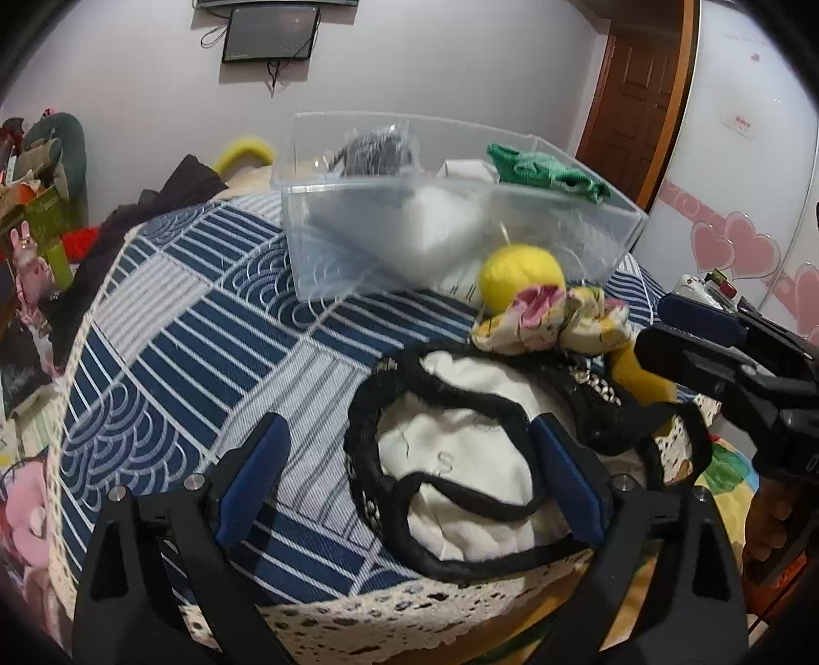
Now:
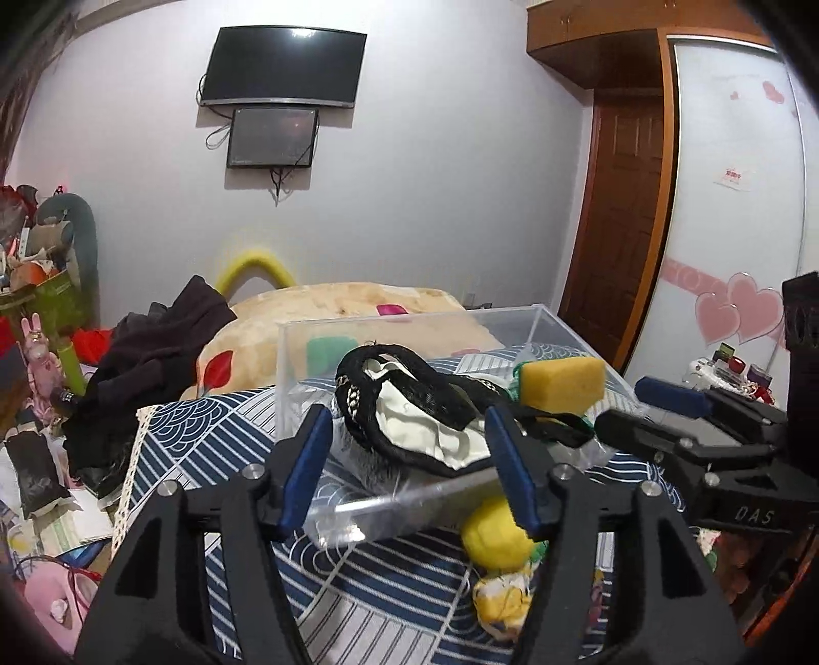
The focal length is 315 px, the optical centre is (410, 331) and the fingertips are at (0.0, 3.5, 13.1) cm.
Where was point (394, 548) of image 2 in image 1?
[387, 304]
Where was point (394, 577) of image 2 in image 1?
[386, 332]
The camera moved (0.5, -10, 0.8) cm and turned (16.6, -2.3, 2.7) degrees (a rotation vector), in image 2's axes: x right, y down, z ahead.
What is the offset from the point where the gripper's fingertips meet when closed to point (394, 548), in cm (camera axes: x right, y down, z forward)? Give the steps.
In image 1: (387, 304)
Lens distortion: too large to triangulate
Depth by eye ≈ 16.3 cm
Right of the camera ≈ -1.0 cm
Down from the camera ≈ 13.6 cm
From the fingertips = (right, down, depth) - fingertips = (-1.0, 13.6, 16.3) - (0.0, 3.5, 13.1) = (-1.0, 10.1, 3.2) cm
Is that point where the fingertips would close? no
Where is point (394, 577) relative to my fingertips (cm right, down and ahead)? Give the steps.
In image 1: (386, 332)
Lens distortion: too large to triangulate
Depth by eye ≈ 14.5 cm
Right of the camera ≈ -0.9 cm
Down from the camera ≈ 14.7 cm
From the fingertips = (right, down, depth) - fingertips = (-0.9, 14.7, 14.5) - (0.0, 3.5, 13.1) = (-0.9, 11.2, 1.4) cm
Is that point where the fingertips would close? no
